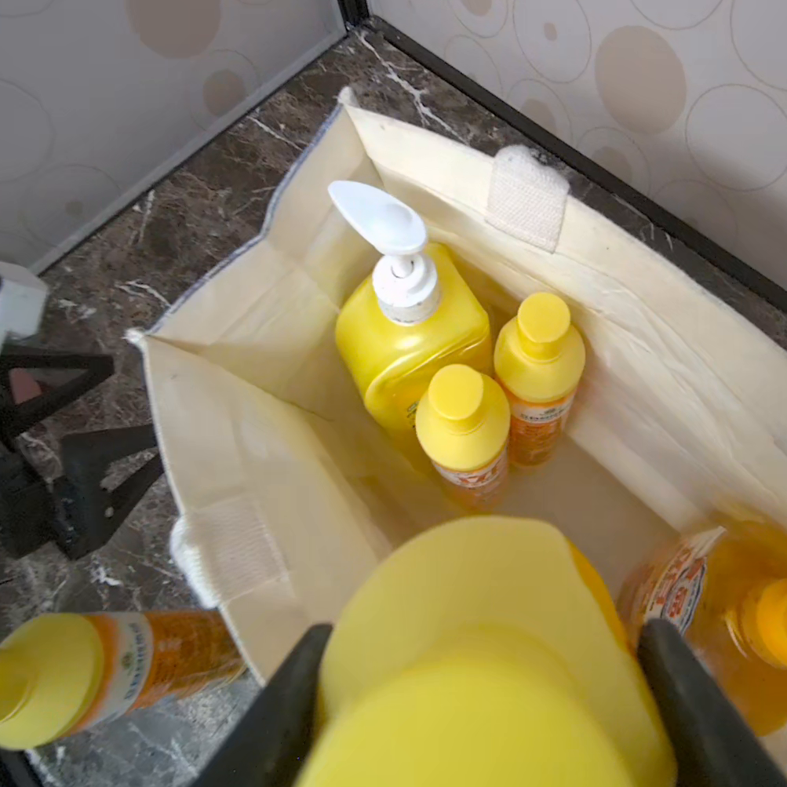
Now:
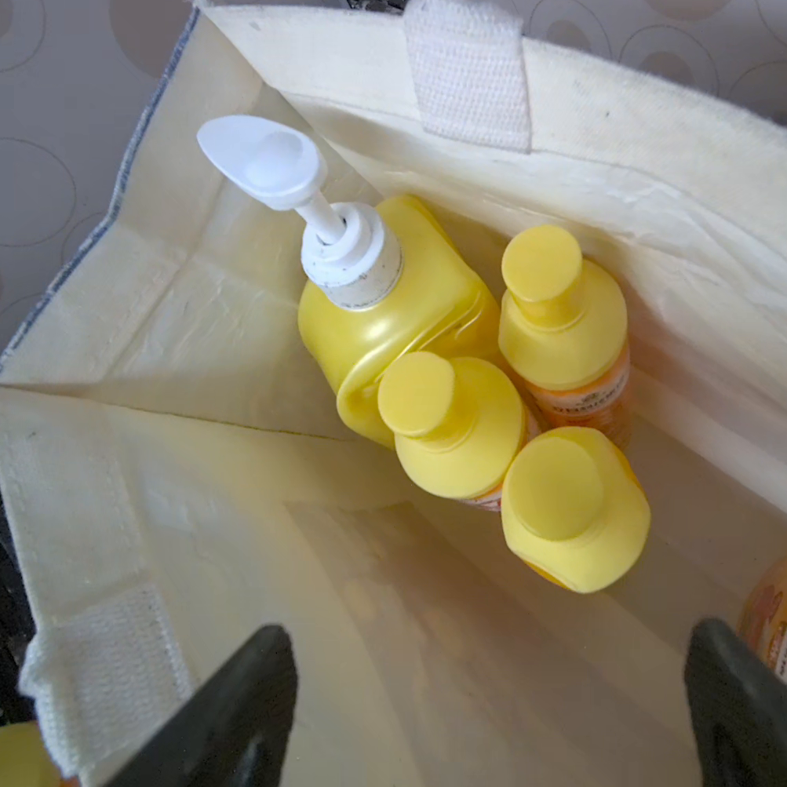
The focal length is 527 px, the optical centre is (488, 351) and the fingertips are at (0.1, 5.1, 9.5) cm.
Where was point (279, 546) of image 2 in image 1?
[322, 485]
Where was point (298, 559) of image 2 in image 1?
[333, 497]
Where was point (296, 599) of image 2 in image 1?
[335, 524]
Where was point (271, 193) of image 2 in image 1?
[390, 246]
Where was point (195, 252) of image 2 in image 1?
[298, 263]
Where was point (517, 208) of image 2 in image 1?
[526, 276]
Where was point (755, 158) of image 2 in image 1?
[683, 295]
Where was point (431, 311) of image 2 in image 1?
[455, 334]
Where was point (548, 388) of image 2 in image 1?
[526, 400]
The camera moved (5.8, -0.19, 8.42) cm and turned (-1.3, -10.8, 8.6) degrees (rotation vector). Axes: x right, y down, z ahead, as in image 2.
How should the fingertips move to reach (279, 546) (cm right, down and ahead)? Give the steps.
In image 1: (322, 485)
Lens distortion: small
Without the rotation = (322, 485) rotated by (1.3, 10.8, -8.6) degrees = (446, 483)
Disparity in x = 446 − 279 = 167 px
Pixels from centre = 446 − 488 = -42 px
Depth = (focal length × move right − pixels from centre × move ahead) ÷ disparity = (527 × 5.8 − (-42) × 8.42) ÷ 167 = (3056.6 − (-353.64)) ÷ 167 = 3410.24 ÷ 167 = 20.4 cm
Right of the camera ≈ -8.1 cm
Down from the camera ≈ 7.1 cm
Offset = (right, down, depth) − fingertips = (-8.1, 7.1, 20.4) − (0.1, 5.1, 9.5) = (-8.2, 2.0, 10.9) cm
Between the fingers? no
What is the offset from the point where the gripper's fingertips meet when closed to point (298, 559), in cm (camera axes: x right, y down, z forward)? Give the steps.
In image 1: (333, 497)
Lens distortion: small
Without the rotation = (333, 497) rotated by (1.3, 10.8, -8.6) degrees = (458, 493)
Disparity in x = 458 − 298 = 160 px
Pixels from centre = 458 − 488 = -30 px
Depth = (focal length × move right − pixels from centre × move ahead) ÷ disparity = (527 × 5.8 − (-30) × 8.42) ÷ 160 = (3056.6 − (-252.6)) ÷ 160 = 3309.2 ÷ 160 = 20.7 cm
Right of the camera ≈ -7.5 cm
Down from the camera ≈ 7.6 cm
Offset = (right, down, depth) − fingertips = (-7.5, 7.6, 20.7) − (0.1, 5.1, 9.5) = (-7.6, 2.5, 11.2) cm
Between the fingers? no
